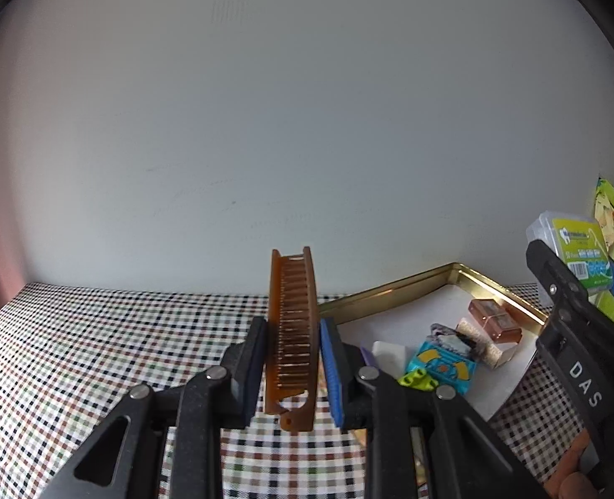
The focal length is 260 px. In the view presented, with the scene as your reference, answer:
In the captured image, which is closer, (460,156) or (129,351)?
(129,351)

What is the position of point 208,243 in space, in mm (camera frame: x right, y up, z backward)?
(-142, 10, -349)

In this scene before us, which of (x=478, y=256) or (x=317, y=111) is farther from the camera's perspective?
(x=478, y=256)

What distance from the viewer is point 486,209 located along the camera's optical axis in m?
0.352

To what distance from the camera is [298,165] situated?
1.030 ft

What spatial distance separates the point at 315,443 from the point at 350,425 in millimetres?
156

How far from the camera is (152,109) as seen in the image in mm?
264

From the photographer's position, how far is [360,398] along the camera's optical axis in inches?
2.94

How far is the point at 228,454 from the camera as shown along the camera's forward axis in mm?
163

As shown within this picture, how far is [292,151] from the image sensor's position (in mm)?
306

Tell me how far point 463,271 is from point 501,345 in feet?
0.564

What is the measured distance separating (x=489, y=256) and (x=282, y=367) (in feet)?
1.494

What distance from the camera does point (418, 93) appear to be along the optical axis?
277 mm

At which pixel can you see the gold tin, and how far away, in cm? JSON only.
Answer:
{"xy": [389, 294], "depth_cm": 33.7}

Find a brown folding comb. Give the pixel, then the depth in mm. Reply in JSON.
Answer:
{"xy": [291, 334], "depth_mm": 124}

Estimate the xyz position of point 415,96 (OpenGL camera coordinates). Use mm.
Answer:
(149, 208, -279)

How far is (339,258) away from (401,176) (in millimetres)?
148

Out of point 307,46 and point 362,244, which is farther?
point 362,244

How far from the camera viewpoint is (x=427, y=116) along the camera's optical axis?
0.954 feet

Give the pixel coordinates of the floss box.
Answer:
(579, 248)
